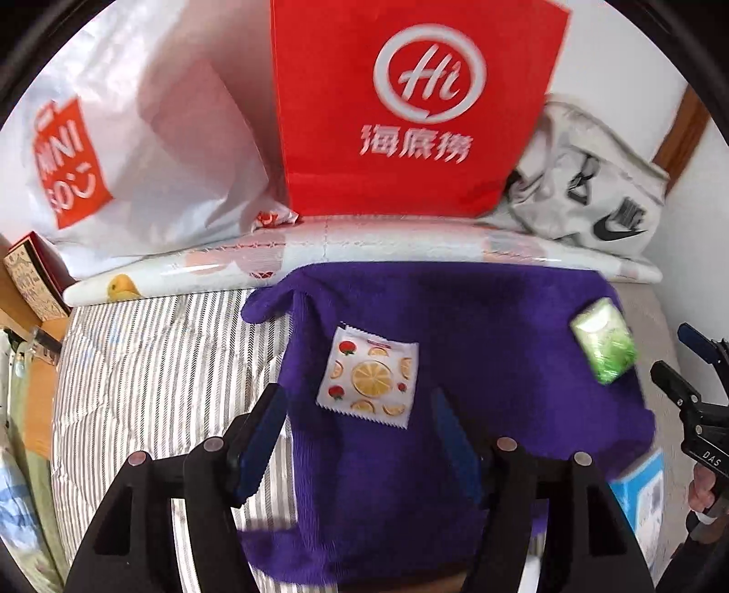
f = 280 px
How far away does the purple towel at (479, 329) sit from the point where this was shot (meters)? approximately 0.221 m
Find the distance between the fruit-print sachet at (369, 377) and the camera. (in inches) approximately 7.4 in
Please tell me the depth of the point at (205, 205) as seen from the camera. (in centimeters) approximately 18.0 cm
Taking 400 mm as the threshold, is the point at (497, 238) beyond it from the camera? no
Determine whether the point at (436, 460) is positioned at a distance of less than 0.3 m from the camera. yes
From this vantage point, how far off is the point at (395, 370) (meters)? approximately 0.196 m
